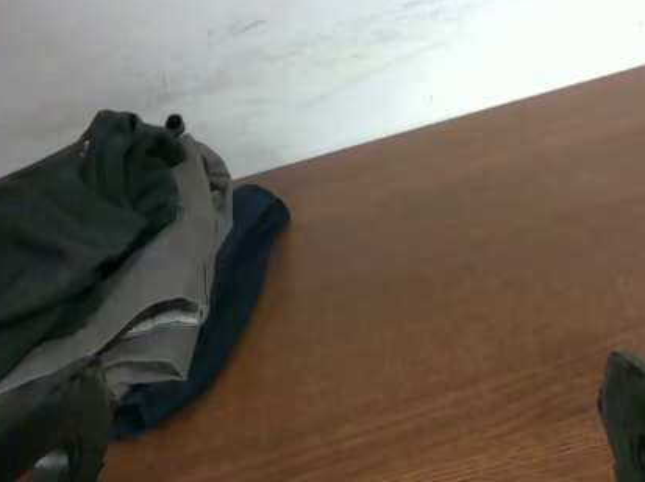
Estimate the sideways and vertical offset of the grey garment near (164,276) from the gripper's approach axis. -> 12.2 cm to the left / 11.0 cm down.
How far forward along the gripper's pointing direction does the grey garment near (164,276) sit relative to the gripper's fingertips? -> 19.4 cm.
